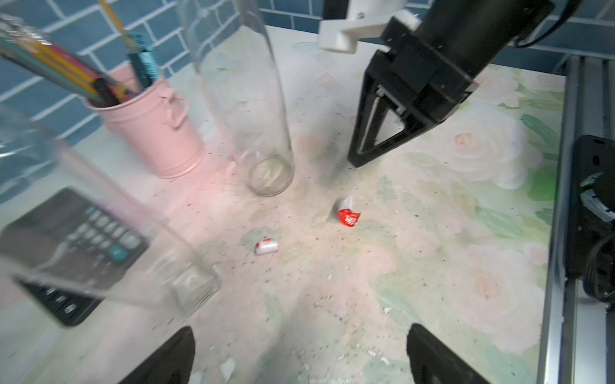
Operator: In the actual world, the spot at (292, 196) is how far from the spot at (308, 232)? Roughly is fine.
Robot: 2 inches.
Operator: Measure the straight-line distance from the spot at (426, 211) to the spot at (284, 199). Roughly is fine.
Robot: 7 inches.
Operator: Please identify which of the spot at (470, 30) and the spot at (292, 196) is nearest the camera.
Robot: The spot at (470, 30).
